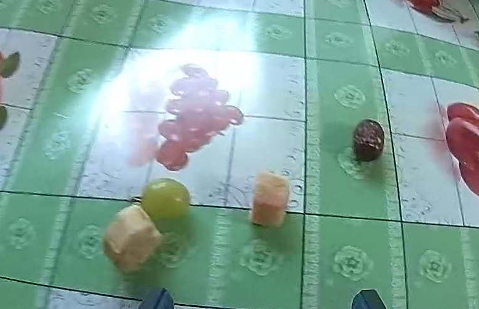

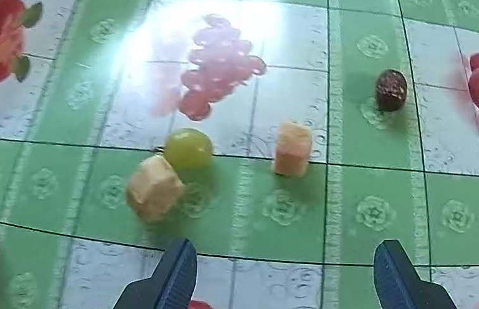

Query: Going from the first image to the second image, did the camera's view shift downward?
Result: yes
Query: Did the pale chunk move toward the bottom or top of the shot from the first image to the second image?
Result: top
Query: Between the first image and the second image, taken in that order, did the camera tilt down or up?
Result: down
